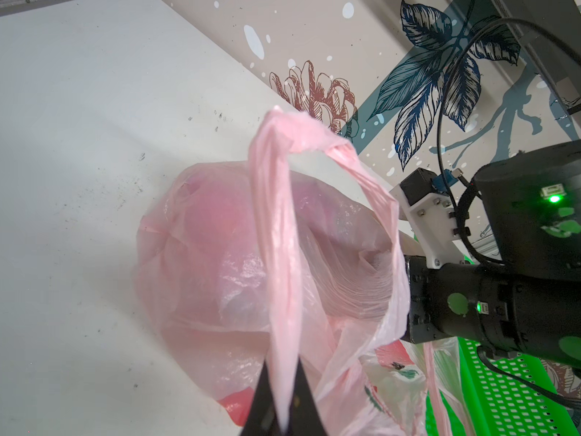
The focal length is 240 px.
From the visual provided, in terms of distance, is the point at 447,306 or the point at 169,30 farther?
the point at 169,30

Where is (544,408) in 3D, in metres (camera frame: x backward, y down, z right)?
(-0.381, 0.260, 0.369)

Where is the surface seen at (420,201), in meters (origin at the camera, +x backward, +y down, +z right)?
(-0.235, -0.015, 0.121)

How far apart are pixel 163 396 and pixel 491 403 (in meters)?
0.50

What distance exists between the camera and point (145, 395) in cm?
17.2

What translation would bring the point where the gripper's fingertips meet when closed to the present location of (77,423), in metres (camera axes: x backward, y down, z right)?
(-0.050, 0.069, -0.126)

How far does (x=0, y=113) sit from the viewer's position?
200 millimetres

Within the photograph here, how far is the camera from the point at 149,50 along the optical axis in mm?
369

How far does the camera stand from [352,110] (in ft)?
2.02

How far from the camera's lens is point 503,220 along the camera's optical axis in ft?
0.49

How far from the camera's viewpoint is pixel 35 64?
0.794 ft

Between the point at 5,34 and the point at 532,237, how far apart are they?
482mm

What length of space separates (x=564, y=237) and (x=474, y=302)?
0.234ft

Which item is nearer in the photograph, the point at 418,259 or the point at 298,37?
the point at 418,259

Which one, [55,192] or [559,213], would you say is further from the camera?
[55,192]

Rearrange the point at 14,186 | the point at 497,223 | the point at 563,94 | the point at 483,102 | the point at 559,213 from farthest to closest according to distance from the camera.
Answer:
the point at 483,102
the point at 563,94
the point at 14,186
the point at 497,223
the point at 559,213

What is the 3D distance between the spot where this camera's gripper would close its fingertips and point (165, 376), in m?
0.14

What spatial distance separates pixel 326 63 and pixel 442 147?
1.240 ft

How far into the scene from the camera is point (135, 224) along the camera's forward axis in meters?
0.23

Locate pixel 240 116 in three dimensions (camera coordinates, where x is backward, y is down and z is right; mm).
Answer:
(-430, -170, -90)

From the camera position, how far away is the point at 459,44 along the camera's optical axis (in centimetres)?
51.8

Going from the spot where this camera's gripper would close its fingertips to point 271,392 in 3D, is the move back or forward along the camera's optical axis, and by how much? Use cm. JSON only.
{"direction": "back", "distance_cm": 2.6}

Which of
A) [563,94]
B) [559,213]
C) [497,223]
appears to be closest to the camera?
[559,213]

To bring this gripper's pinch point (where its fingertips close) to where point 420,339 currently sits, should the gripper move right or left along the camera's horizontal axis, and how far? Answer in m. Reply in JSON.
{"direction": "right", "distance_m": 0.110}

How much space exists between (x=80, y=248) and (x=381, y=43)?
614 mm

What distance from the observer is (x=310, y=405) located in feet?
0.22

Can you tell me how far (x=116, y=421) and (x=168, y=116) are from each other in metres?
0.31
